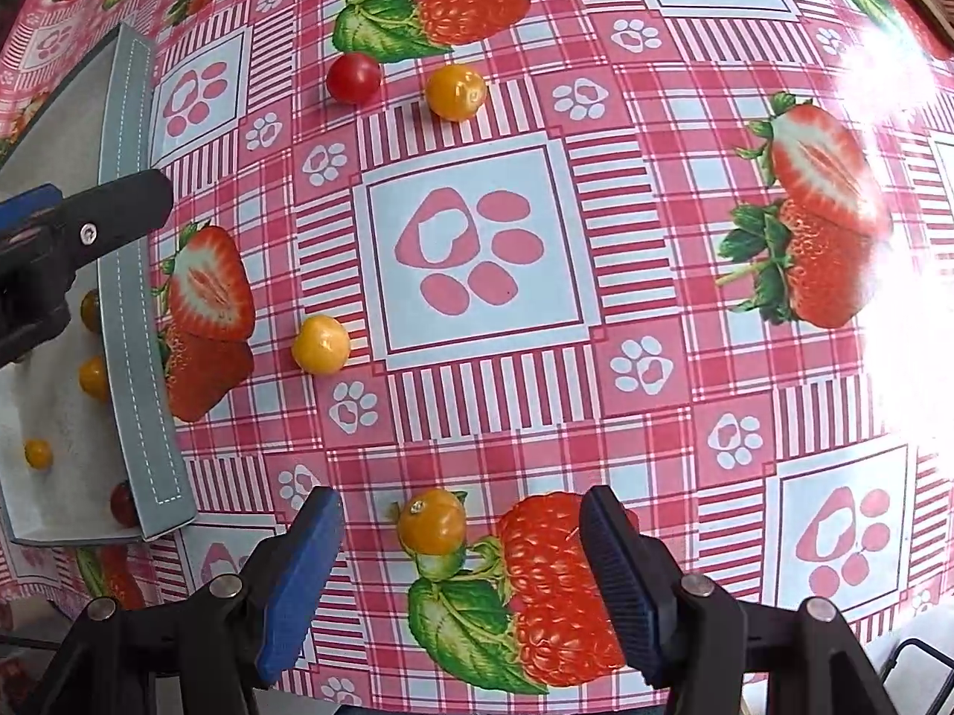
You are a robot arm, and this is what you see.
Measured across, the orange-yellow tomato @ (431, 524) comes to two centimetres.
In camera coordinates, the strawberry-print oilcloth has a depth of thirteen centimetres.
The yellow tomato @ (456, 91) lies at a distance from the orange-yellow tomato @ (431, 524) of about fourteen centimetres.
